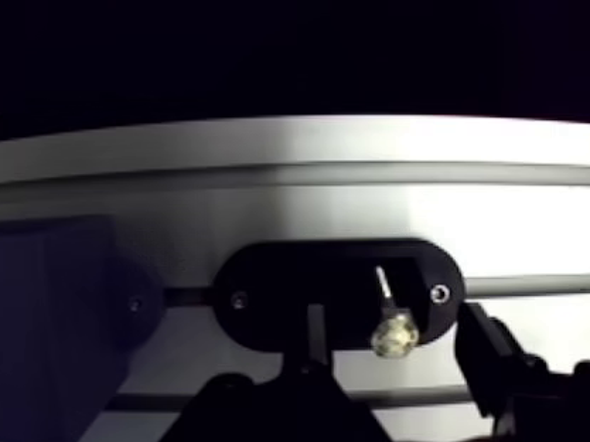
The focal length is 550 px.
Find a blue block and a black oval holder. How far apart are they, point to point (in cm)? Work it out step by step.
Blue block: pixel (14, 333), depth ~ 16.0 cm
Black oval holder: pixel (268, 291), depth ~ 21.8 cm
Gap in the image plane ~ 8.2 cm
Depth gap = 21.8 - 16.0 = 5.8 cm
Total distance = sqrt(gap in the image plane**2 + depth gap**2) = sqrt(8.2**2 + 5.8**2) = 10.0 cm
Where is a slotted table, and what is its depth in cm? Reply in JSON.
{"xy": [579, 213], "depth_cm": 22.2}
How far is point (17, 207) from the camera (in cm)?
22.3
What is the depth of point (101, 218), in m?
0.214
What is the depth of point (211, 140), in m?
0.218
